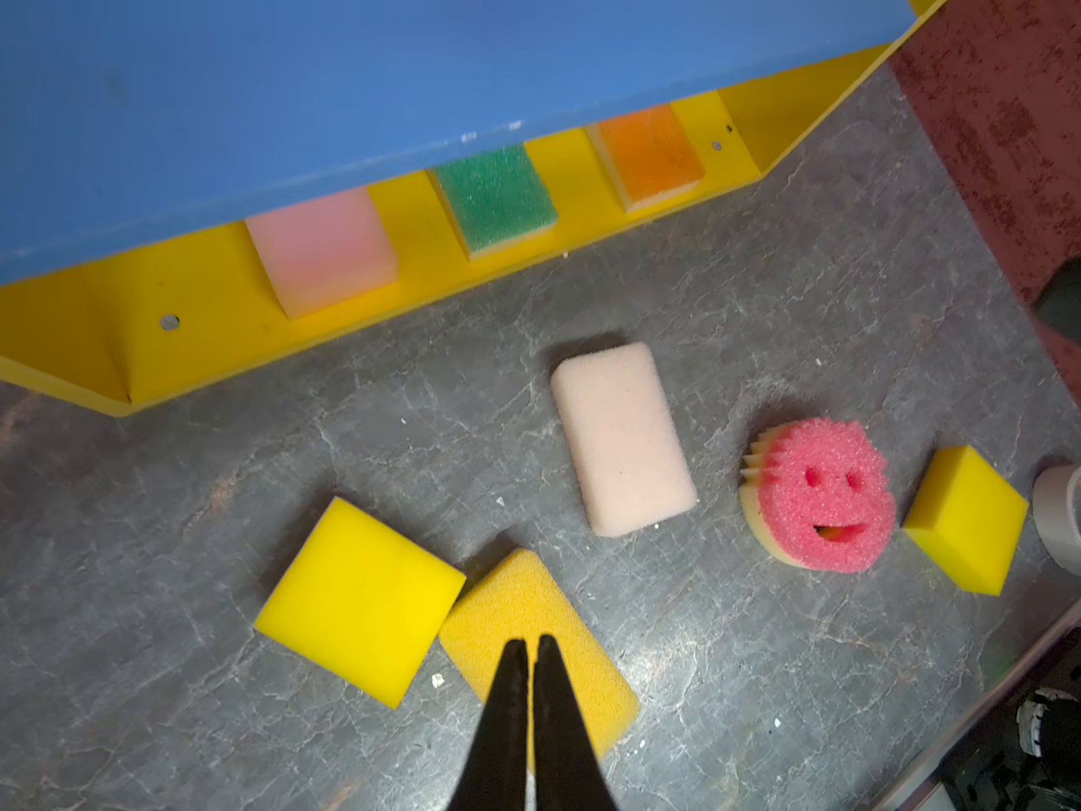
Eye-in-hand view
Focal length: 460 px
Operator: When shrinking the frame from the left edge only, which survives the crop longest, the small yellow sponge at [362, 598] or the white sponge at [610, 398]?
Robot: The white sponge.
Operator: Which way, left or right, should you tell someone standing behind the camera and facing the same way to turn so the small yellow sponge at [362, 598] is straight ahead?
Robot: Left.
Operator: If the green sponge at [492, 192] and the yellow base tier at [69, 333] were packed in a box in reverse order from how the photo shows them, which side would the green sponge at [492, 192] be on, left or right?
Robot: Left.
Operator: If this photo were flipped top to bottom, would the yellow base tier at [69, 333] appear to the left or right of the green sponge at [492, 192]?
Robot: Left.
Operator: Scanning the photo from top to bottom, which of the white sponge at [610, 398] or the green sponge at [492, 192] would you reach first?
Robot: The green sponge.
